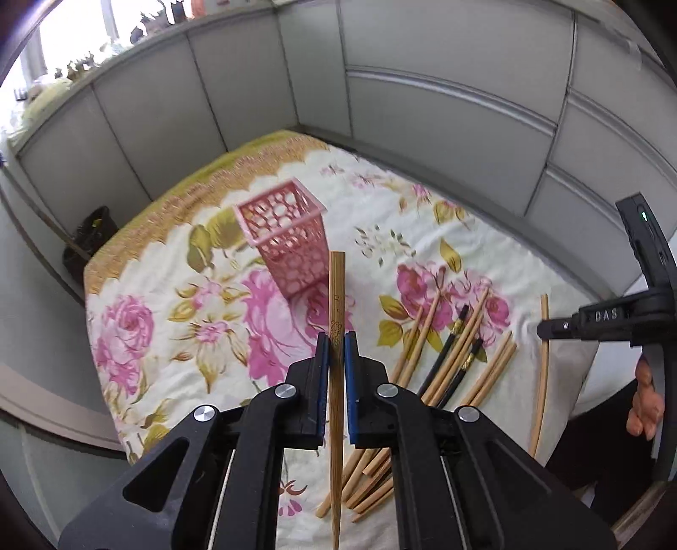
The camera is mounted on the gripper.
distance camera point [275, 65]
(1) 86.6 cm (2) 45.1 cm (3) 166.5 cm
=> (1) 86.6 cm
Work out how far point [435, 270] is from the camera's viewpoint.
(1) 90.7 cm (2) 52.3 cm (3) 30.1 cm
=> (3) 30.1 cm
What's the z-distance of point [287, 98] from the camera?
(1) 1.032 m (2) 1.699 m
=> (1) 1.032 m
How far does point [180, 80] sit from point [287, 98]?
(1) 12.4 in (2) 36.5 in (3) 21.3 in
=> (3) 21.3 in
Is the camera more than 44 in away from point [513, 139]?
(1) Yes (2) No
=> (2) No
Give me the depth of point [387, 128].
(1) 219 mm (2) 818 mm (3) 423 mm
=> (2) 818 mm
